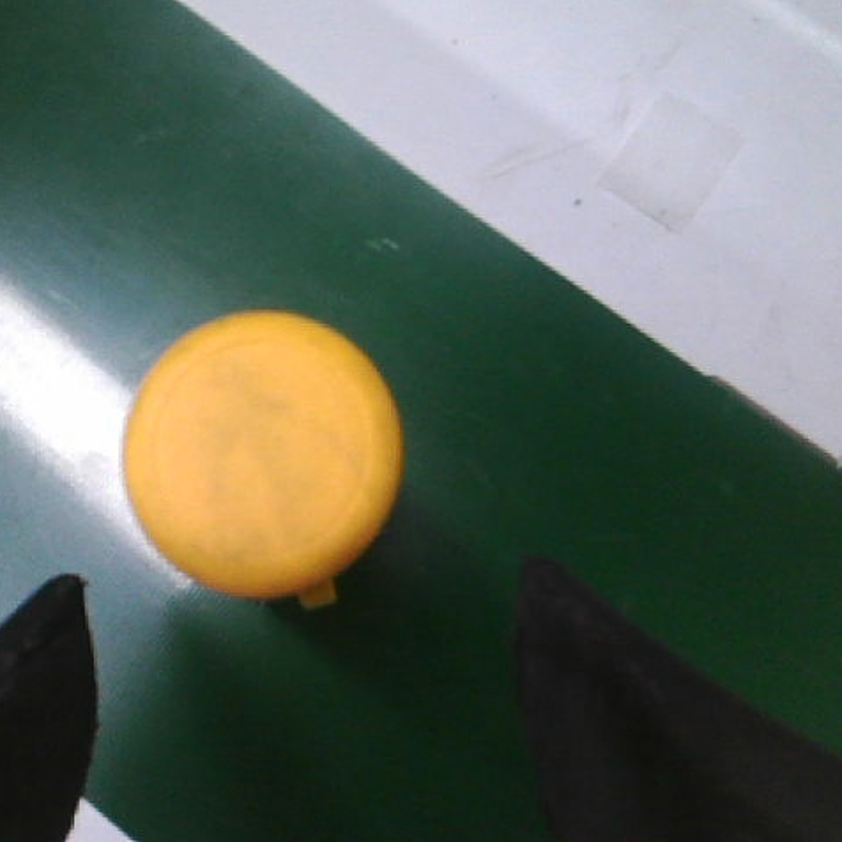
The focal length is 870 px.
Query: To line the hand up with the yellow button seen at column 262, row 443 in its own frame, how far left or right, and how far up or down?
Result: left by 0.007 meters, up by 0.023 meters
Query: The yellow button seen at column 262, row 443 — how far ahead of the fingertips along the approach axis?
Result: ~0.012 meters
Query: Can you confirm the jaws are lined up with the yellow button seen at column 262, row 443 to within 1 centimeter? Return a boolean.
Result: false
